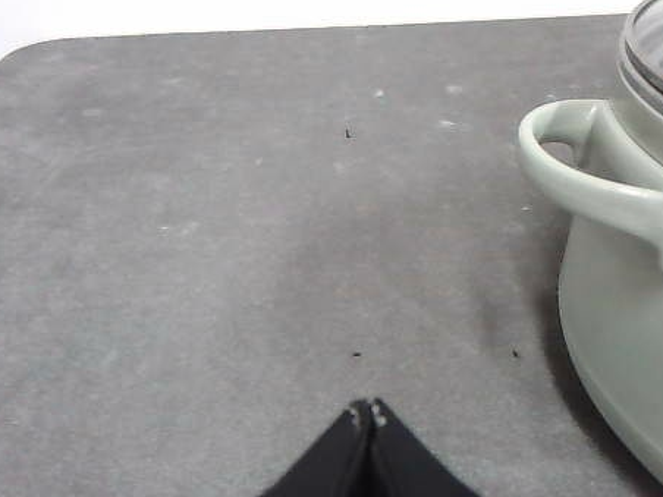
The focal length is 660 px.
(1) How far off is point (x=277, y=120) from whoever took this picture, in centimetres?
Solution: roughly 54.7 cm
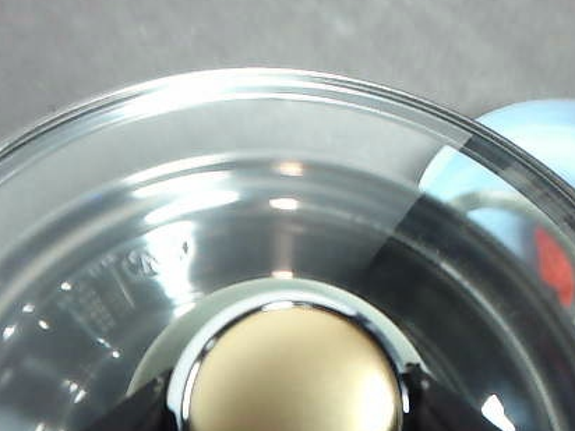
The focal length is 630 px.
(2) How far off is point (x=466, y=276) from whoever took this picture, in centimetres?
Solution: roughly 18.7 cm
